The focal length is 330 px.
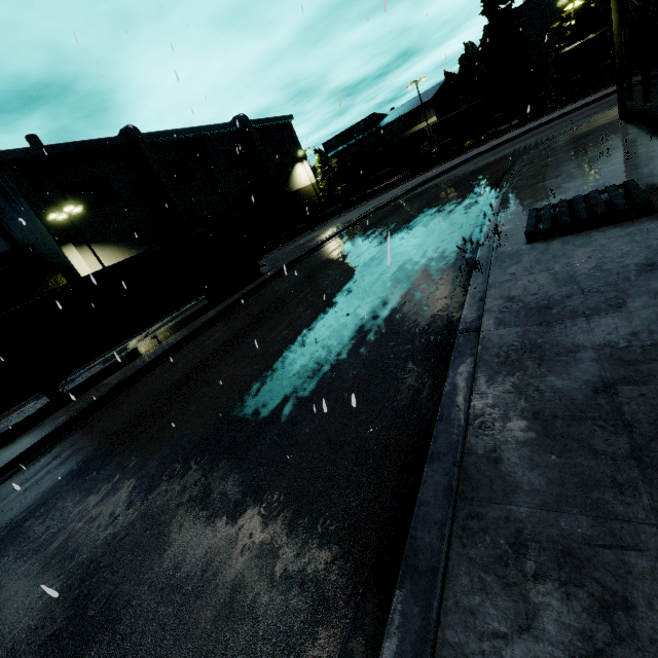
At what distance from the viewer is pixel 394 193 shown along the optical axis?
2953 centimetres

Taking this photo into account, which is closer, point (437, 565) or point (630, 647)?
point (630, 647)

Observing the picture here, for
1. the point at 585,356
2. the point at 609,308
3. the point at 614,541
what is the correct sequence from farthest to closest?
the point at 609,308 → the point at 585,356 → the point at 614,541

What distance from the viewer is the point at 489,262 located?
6914 millimetres

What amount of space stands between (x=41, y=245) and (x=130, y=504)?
120 ft

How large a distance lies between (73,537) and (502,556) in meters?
6.16

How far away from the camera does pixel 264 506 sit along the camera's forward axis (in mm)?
4035

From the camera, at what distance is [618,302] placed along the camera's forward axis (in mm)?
4145

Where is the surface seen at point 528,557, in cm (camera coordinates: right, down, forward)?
(137, 157, 225)

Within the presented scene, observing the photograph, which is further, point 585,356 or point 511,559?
point 585,356

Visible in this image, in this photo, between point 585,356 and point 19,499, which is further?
point 19,499

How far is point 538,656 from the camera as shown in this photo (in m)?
1.84

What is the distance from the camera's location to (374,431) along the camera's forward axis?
172 inches

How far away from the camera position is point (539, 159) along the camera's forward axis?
47.9 feet

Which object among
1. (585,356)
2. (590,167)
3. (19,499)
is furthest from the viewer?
(590,167)

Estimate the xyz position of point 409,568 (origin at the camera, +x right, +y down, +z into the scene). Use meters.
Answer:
(0.61, 1.81, 2.49)

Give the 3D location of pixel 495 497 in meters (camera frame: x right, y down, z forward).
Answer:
(1.36, 1.38, 2.70)

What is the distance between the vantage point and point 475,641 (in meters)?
2.01

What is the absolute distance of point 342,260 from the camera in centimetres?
1493

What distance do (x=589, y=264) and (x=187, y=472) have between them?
727 centimetres

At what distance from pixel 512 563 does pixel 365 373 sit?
361 cm

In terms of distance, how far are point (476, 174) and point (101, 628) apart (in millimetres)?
24387

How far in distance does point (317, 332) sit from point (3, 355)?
35.0 ft
